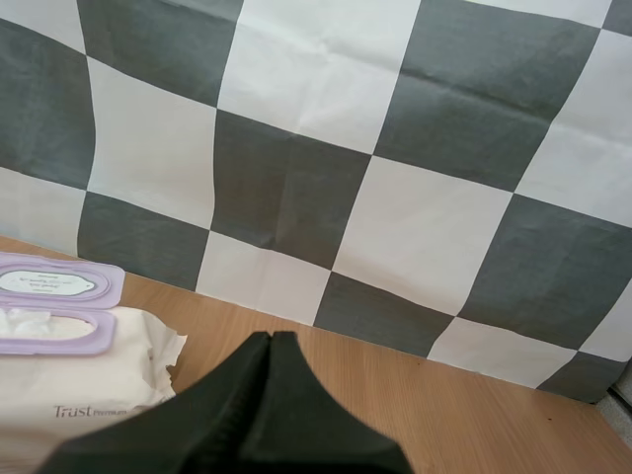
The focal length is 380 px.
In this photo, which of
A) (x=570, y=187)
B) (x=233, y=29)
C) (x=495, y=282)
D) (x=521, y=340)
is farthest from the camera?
(x=521, y=340)

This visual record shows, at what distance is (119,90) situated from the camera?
15.61 inches

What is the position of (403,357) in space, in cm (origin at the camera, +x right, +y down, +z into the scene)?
(11.0, 15.2, 49.4)

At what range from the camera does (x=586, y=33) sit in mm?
338

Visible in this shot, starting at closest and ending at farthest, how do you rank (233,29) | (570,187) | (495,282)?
1. (233,29)
2. (570,187)
3. (495,282)

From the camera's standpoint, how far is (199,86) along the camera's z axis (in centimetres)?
36.6

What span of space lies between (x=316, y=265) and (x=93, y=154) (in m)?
0.294

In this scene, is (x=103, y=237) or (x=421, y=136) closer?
(x=421, y=136)

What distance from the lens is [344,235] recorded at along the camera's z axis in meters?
0.430

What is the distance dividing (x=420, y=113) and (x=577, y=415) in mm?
442

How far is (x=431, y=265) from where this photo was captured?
0.437 meters

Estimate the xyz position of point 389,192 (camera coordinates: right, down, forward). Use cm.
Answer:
(7.4, -5.1, 39.9)

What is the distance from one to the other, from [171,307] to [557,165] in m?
0.448

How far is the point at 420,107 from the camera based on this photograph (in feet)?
1.189

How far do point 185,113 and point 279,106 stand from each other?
0.327 ft

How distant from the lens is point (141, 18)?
0.354 metres

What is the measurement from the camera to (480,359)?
1.637 feet

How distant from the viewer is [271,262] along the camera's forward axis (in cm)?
47.1

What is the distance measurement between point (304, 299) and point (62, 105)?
14.08 inches

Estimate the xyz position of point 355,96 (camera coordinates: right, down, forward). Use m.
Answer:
(0.035, -0.137, 0.362)

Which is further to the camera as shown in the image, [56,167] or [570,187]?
[56,167]

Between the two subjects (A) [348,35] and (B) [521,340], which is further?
(B) [521,340]

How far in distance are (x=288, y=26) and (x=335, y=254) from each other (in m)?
0.240
